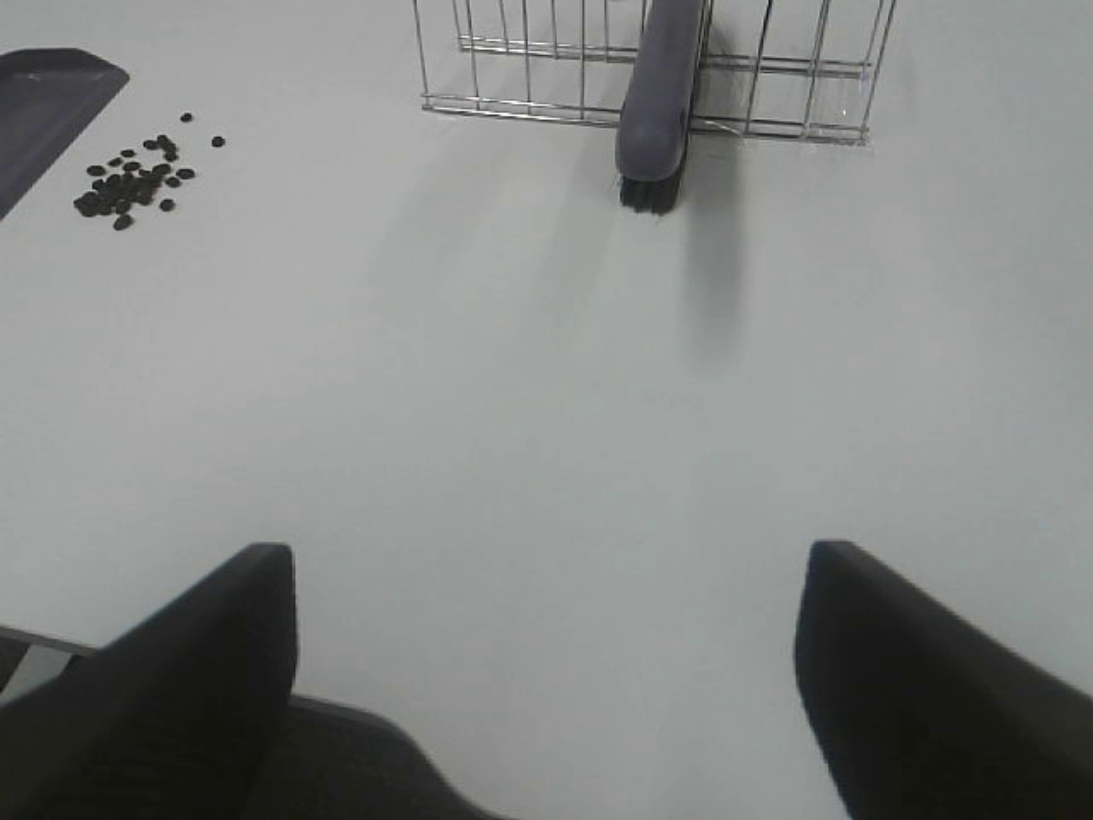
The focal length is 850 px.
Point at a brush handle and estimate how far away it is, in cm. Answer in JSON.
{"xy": [651, 144], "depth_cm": 34.3}
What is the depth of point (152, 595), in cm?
37.5
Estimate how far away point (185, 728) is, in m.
0.086
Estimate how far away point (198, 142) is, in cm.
58.3
